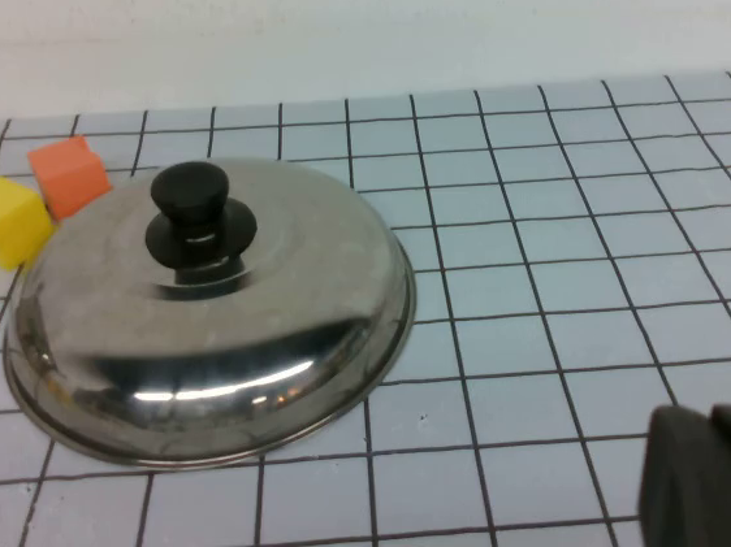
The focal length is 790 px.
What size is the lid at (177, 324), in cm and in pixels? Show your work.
Physical span ≈ 21.1 cm
Edges: (12, 389), (394, 239)
Apparent span = sqrt((394 - 12)^2 + (389 - 239)^2) = 410 px
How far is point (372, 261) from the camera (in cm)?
42.4
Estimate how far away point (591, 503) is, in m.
0.342
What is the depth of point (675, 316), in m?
0.426
